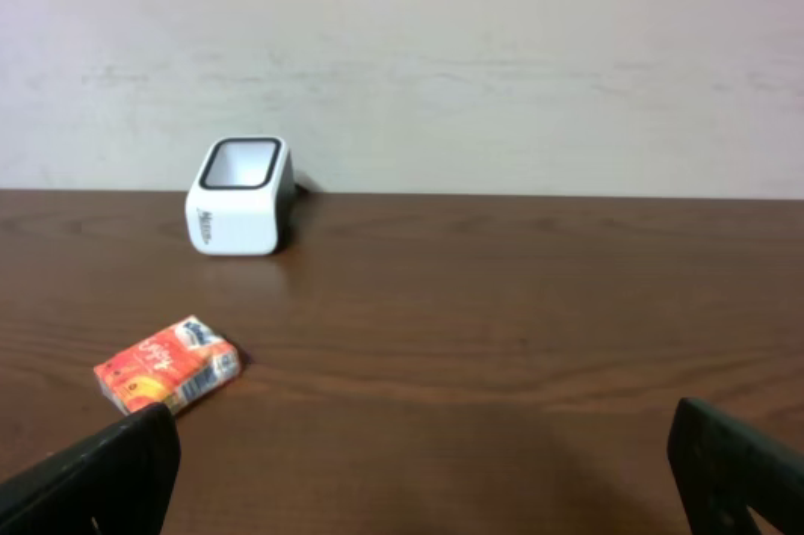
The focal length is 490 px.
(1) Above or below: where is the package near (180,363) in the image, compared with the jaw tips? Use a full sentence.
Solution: The package near (180,363) appears above the jaw tips in the image.
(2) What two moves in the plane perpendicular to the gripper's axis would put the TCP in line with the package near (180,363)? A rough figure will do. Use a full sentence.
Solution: It's 15 cm to the left and 11 cm down in the gripper's frame.
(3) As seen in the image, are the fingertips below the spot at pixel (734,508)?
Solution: No.
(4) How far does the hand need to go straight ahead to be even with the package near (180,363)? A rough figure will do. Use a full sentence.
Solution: Moving straight along its axis, the tool tip reaches the level of the package near (180,363) after 19 cm.
